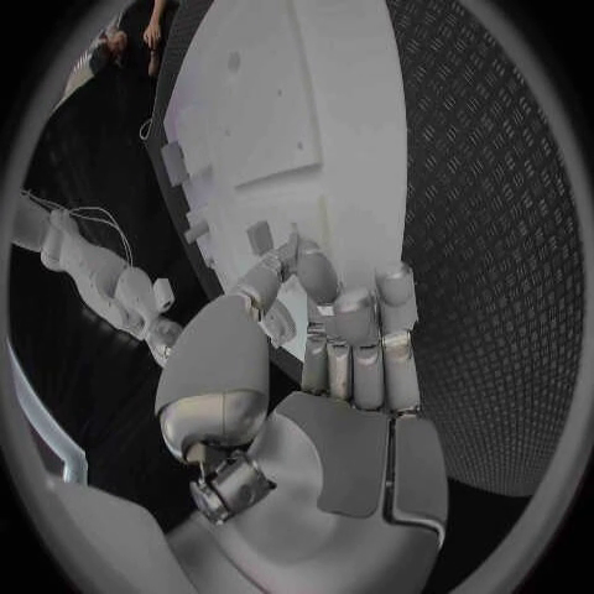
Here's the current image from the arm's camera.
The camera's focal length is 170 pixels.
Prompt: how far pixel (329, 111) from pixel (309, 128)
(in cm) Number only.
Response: 1.5

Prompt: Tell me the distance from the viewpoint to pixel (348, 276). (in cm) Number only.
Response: 12.5

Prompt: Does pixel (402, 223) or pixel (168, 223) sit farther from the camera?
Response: pixel (168, 223)

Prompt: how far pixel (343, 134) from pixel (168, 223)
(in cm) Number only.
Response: 84.1

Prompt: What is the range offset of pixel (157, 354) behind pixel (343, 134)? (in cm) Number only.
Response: 17.1

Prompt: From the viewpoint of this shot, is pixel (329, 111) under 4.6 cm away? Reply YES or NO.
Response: NO

